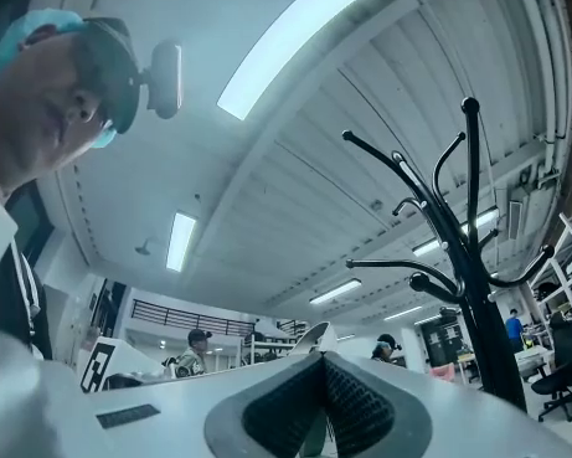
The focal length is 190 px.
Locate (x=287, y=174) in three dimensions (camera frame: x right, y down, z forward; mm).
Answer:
(4, -529, 1830)

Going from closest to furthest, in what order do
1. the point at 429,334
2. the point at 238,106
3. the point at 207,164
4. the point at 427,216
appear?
1. the point at 427,216
2. the point at 238,106
3. the point at 207,164
4. the point at 429,334

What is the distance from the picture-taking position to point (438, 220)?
0.25 meters

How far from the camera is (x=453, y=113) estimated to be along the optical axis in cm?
113.2

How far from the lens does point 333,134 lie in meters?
1.50

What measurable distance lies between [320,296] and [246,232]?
1790 mm

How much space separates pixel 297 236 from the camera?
2527mm

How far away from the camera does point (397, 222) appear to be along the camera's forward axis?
87.64 inches

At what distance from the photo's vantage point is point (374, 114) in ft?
4.34

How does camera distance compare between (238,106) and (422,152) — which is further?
(422,152)

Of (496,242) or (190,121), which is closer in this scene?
(190,121)

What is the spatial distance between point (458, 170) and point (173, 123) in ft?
9.17

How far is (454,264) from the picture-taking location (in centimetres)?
20.2

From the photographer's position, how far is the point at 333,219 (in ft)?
7.40

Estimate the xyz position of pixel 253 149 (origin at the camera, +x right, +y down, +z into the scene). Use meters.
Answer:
(-0.256, -0.609, 1.441)

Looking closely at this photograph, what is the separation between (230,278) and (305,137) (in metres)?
2.85

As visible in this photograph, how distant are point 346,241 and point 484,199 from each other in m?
2.04

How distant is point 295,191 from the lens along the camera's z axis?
1979mm

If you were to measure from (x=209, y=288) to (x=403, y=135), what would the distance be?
4.15 metres

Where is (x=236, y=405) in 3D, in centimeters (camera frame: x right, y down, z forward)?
(-2.3, 6.6, 5.4)

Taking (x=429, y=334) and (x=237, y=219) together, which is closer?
(x=237, y=219)

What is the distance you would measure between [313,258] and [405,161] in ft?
8.66

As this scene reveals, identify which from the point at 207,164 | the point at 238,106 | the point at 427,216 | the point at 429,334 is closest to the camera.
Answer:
the point at 427,216
